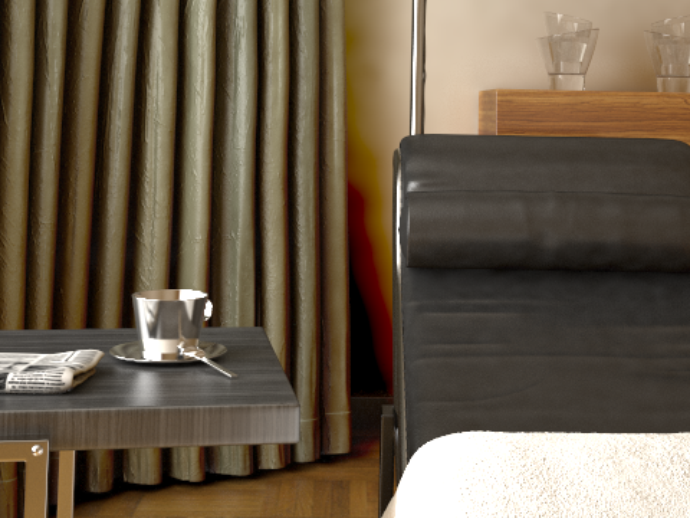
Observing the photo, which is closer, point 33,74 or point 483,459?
point 483,459

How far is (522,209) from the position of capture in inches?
85.3

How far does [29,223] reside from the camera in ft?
8.60

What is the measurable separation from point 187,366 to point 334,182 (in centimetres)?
151

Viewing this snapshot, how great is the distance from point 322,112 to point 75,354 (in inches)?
62.9

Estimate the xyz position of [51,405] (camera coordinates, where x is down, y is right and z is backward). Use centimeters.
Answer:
(15, -32, -144)

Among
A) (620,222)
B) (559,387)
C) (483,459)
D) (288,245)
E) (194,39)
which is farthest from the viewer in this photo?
(288,245)

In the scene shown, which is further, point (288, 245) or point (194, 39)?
point (288, 245)

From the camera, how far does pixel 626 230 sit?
7.08 ft

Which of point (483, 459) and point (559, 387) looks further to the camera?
point (559, 387)

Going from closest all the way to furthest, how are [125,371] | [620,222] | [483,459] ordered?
[483,459]
[125,371]
[620,222]

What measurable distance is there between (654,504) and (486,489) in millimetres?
153

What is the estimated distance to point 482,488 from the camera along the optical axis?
48.1 inches

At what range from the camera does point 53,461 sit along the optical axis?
2.76 meters

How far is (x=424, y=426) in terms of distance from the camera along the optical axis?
6.43 feet

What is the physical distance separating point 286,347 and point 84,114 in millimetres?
740

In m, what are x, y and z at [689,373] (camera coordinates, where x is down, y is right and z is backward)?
(0.18, 0.55, -2.06)

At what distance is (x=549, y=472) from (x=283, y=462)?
1.84 m

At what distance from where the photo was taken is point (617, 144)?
239 centimetres

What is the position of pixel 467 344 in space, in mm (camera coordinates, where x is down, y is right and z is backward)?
(136, 200, -2103)

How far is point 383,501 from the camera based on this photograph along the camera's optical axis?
2200mm

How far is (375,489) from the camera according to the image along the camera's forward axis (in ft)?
9.70

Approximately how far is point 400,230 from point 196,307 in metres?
0.62
